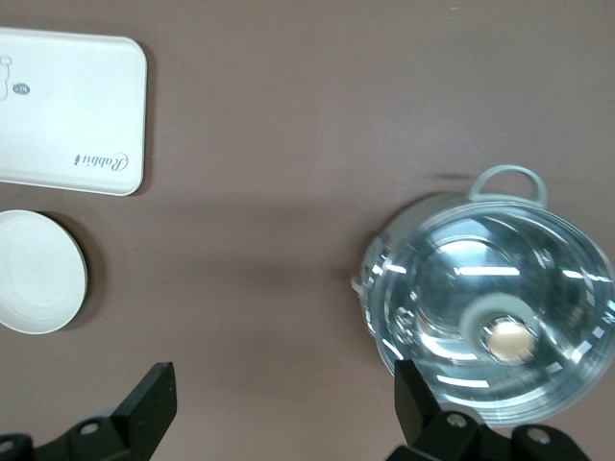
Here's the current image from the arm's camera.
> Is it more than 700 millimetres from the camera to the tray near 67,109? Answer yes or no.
No
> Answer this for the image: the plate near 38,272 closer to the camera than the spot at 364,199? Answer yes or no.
No
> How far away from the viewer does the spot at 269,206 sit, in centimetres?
The camera sees the spot at 269,206 at a depth of 52.7 centimetres.
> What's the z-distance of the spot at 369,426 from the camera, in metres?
Looking through the camera, the spot at 369,426 is about 0.557 metres away.
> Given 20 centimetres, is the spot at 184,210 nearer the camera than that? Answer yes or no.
No
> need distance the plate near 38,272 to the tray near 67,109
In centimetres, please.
The estimated distance from the tray near 67,109 to the plate near 38,272 is 26.1 centimetres.
